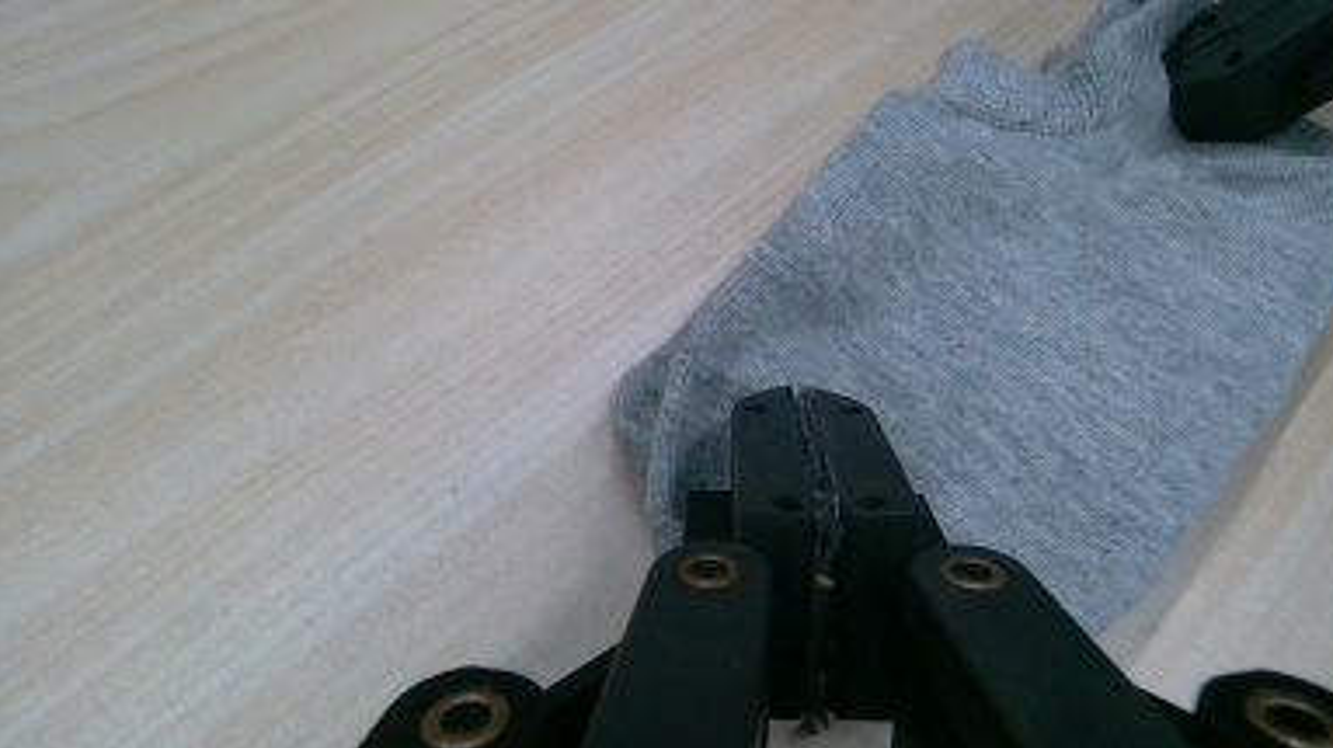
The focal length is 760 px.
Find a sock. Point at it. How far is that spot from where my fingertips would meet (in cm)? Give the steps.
Where the fingertips would meet: pixel (795, 468), depth ≈ 11.4 cm
Sock: pixel (1038, 314), depth ≈ 12.3 cm
Forward = object depth - fingertip depth = 12.3 - 11.4 = 0.9 cm
Right of the fingertips ≈ 4.0 cm
Down from the fingertips ≈ -2.4 cm
Distance = √(forward² + right² + down²) = √(0.9² + 4.0² + (-2.4)²) = 4.8 cm
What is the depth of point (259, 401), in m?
0.119
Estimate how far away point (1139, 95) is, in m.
0.154
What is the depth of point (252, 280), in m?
0.130
